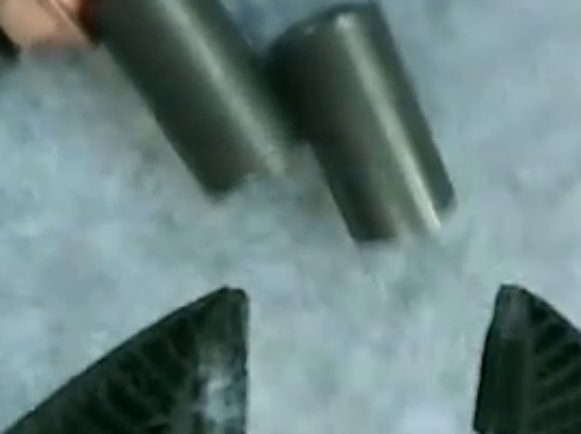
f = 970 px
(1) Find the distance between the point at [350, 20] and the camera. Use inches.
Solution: The point at [350, 20] sits about 5.3 inches away.
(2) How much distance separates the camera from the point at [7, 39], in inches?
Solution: Roughly 5.6 inches from the viewpoint.
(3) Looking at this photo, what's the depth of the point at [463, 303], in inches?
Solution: Looks like 6.5 inches.
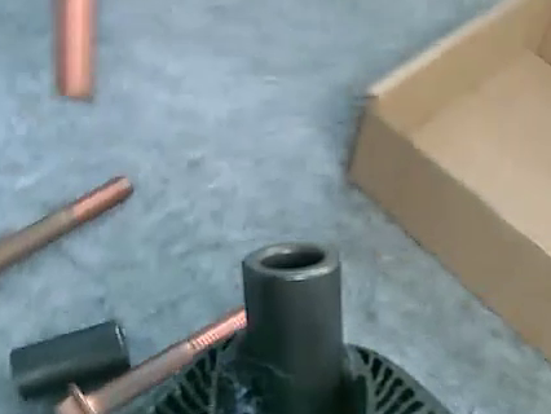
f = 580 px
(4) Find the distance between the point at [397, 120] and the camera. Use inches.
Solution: The point at [397, 120] sits about 10.0 inches away.
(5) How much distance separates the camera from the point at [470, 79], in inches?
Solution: Roughly 11.3 inches from the viewpoint.
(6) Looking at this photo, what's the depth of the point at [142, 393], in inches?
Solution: Looks like 7.8 inches.
